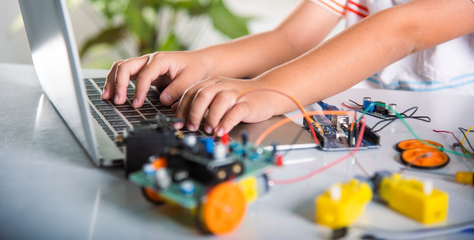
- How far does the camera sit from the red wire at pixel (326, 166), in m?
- ~0.409 meters
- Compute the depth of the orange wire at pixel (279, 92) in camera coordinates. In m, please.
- ~0.479 meters
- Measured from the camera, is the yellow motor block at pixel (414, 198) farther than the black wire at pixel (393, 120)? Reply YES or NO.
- NO
